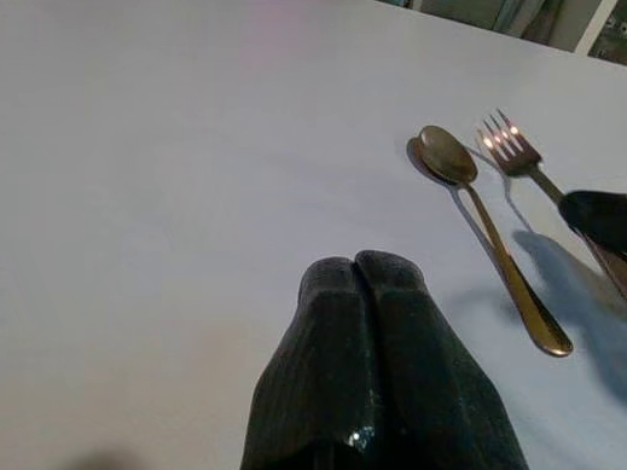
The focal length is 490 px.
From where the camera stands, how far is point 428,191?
274 mm

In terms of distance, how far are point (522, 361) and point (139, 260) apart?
15.2 centimetres

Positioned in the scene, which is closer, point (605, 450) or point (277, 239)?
point (605, 450)

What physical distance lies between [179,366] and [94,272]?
0.162ft

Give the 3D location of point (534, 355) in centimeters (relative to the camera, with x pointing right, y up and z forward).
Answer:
(8.8, -4.8, 19.5)

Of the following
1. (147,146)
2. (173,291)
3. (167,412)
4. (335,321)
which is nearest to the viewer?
(335,321)

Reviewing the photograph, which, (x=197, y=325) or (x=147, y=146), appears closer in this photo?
(x=197, y=325)

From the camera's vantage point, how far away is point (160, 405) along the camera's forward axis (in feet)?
0.46

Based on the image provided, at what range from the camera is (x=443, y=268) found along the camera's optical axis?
223mm

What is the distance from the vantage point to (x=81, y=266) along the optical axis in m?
0.17

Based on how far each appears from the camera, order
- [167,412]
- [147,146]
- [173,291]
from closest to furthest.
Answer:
[167,412], [173,291], [147,146]

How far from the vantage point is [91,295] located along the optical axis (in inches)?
6.51

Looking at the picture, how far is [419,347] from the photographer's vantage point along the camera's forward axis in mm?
68

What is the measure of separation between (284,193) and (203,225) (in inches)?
1.89

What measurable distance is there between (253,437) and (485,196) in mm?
247

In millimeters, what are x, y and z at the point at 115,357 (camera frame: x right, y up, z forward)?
(-60, -37, 150)

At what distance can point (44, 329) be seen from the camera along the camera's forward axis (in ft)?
0.50

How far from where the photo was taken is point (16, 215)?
7.29 inches

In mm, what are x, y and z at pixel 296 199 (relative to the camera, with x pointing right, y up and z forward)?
(-8, 17, 238)

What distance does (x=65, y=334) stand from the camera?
0.15m

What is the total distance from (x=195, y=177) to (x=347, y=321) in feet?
0.58

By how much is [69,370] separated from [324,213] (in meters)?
0.13
